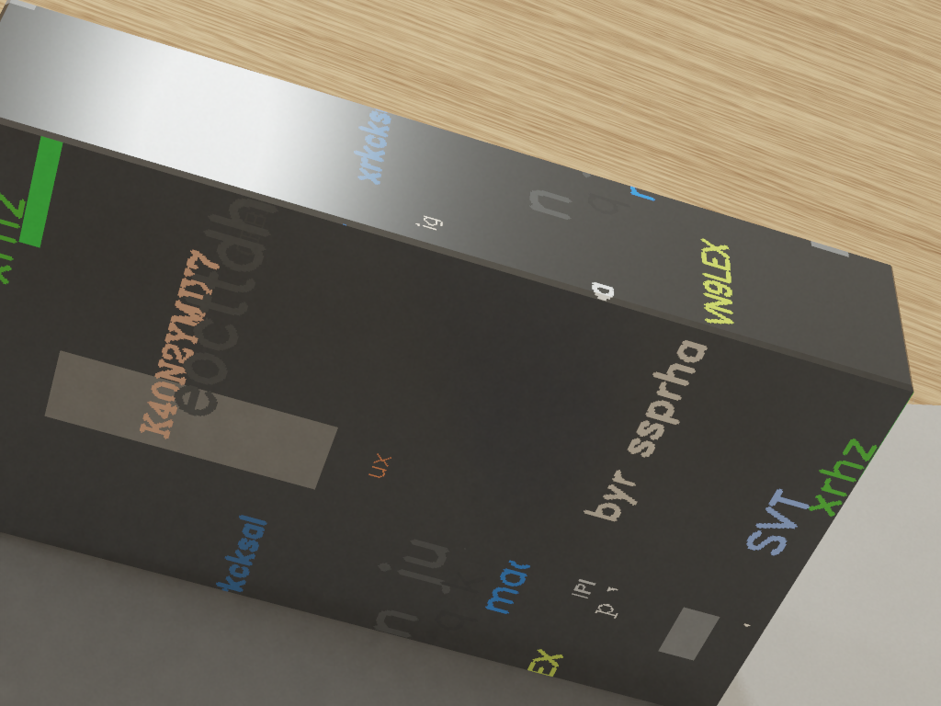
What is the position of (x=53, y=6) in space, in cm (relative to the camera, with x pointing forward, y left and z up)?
(187.6, 40.4, 33.5)

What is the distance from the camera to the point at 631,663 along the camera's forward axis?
15.81 inches

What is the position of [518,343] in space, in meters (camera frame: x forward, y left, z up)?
(0.349, -0.009, 0.002)

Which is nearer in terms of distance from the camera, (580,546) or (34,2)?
(580,546)

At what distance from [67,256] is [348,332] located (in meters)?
0.052

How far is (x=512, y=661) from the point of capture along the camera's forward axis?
1.324 ft

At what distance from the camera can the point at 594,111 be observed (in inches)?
80.44

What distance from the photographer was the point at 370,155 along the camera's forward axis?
351 mm

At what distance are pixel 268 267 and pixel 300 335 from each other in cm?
1.6

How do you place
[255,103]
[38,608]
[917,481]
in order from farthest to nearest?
[917,481] > [38,608] > [255,103]

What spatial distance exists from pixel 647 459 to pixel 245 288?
8.2cm

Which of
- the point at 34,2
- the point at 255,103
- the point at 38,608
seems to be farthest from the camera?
the point at 34,2

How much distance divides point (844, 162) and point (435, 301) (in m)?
1.843

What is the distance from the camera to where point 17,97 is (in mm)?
331

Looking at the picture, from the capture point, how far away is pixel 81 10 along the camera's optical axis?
1.886 m

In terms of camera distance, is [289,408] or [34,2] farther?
[34,2]

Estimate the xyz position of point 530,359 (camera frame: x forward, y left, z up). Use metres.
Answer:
(0.351, -0.011, -0.001)

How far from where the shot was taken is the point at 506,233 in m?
0.346

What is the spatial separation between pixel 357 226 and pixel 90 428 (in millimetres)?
73

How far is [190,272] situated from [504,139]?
162.3 centimetres

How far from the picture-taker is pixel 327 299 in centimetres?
34.5

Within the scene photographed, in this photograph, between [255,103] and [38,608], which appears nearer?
[255,103]

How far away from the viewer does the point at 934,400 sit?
1.848 meters
